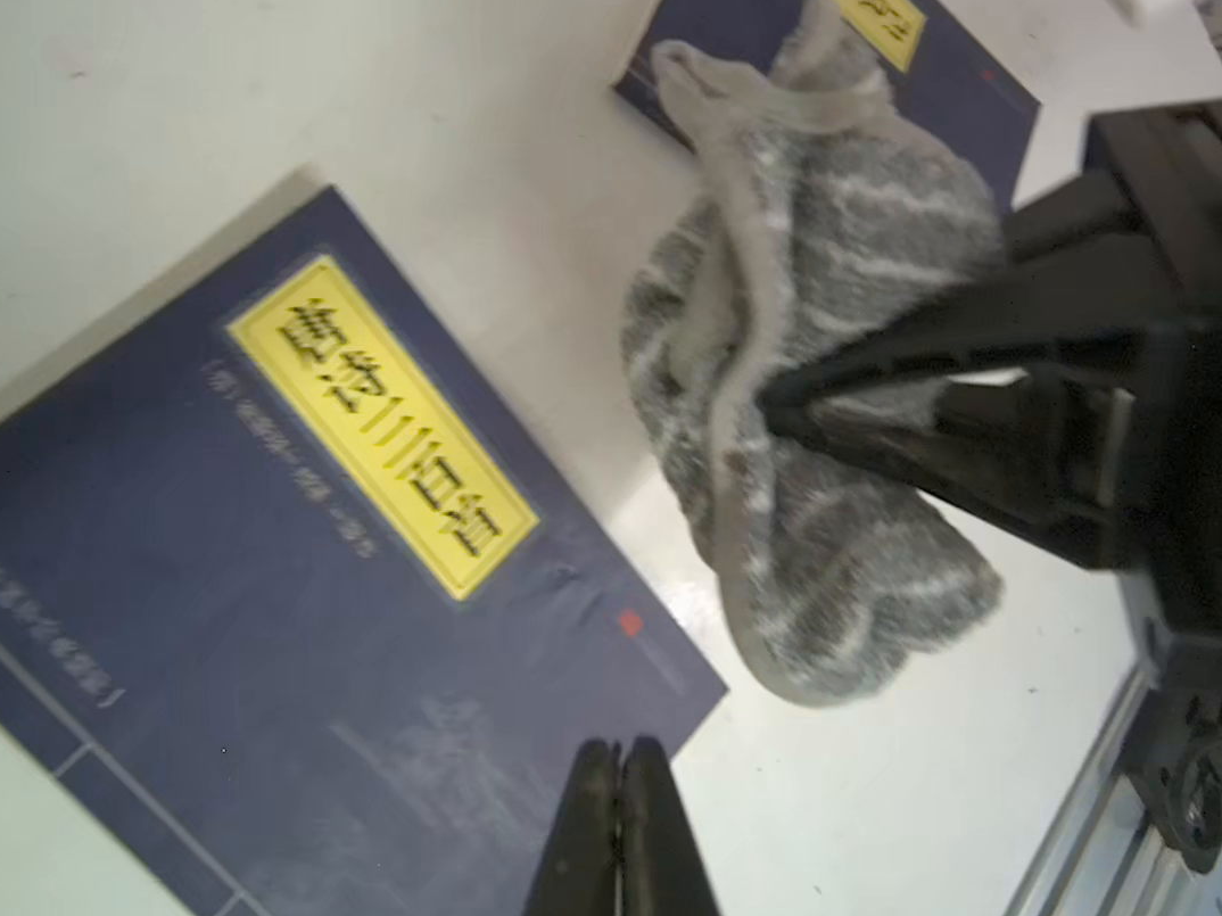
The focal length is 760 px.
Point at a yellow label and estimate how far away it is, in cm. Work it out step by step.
Position in the image: (316, 336)
Endpoints: (275, 290), (502, 559)
Span in pixels = √((502 - 275)² + (559 - 290)²) = 352 px
Real span ≈ 9.6 cm
Depth = focal length × real span / span in pixels = 760 × 9.6 / 352 = 20.7 cm
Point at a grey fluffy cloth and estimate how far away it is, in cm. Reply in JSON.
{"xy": [840, 217], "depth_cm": 15.6}
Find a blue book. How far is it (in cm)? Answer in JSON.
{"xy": [264, 577], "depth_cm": 20.0}
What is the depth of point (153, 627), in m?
0.189
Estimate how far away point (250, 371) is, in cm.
20.2
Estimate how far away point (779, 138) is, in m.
0.159
